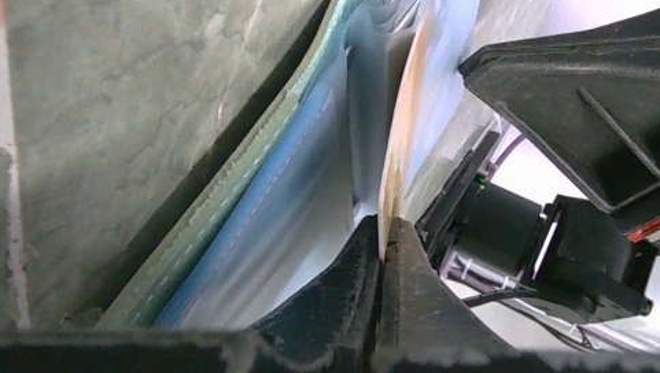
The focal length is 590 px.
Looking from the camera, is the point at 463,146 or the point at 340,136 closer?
the point at 340,136

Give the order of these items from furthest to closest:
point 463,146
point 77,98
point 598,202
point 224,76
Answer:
point 463,146 > point 598,202 > point 224,76 > point 77,98

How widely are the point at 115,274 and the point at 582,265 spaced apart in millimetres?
369

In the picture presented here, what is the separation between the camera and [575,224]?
413 mm

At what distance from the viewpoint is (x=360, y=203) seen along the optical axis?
0.487 feet

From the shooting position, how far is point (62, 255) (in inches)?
3.24

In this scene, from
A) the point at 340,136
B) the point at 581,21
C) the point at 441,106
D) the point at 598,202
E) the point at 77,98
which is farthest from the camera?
the point at 581,21

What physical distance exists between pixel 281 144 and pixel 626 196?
5.90 inches

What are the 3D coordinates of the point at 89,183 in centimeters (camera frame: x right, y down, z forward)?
(-3.0, -0.1, 8.0)

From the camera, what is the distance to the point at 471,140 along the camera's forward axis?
442 mm

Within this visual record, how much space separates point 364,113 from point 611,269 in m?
0.333

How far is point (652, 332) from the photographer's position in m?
0.403

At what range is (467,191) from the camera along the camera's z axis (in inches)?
17.52

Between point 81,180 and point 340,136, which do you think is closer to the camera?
point 81,180

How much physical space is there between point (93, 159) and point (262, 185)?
0.104 feet

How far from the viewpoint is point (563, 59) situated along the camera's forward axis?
17.3 centimetres

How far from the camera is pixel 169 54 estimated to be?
83 mm

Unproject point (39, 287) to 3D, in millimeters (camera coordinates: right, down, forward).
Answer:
(-36, 13, 81)

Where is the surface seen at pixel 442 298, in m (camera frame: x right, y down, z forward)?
(0.018, 0.017, 0.091)

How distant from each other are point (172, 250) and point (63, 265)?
16 mm

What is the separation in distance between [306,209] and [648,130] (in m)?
0.134

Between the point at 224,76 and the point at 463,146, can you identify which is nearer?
the point at 224,76

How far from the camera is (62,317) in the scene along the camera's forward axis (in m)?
0.088
